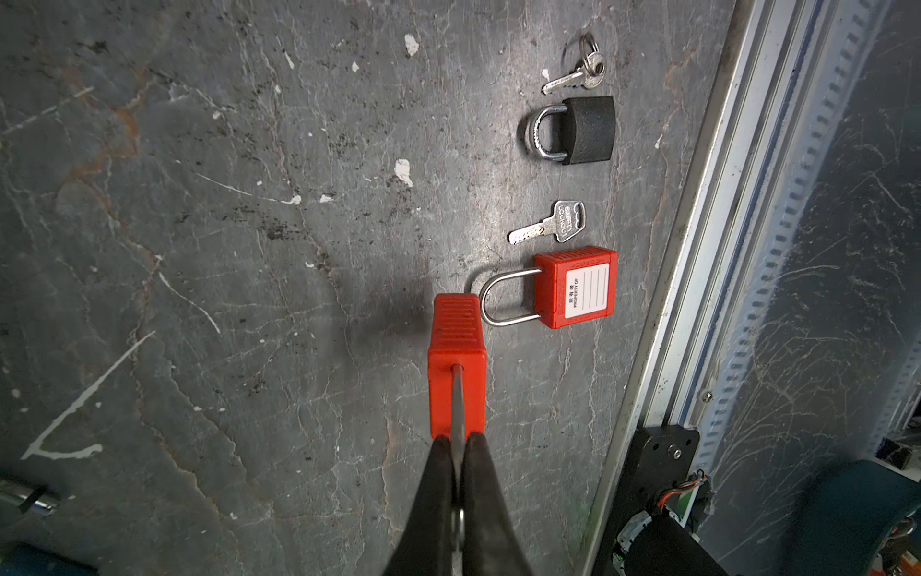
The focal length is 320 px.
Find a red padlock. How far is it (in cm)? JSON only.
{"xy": [577, 274], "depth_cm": 18.3}
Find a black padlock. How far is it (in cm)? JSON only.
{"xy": [586, 123], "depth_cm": 17.0}
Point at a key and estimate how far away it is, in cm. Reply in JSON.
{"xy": [564, 224], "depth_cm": 19.4}
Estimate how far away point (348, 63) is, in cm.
14.0
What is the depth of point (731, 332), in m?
0.27
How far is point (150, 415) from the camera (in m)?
0.15
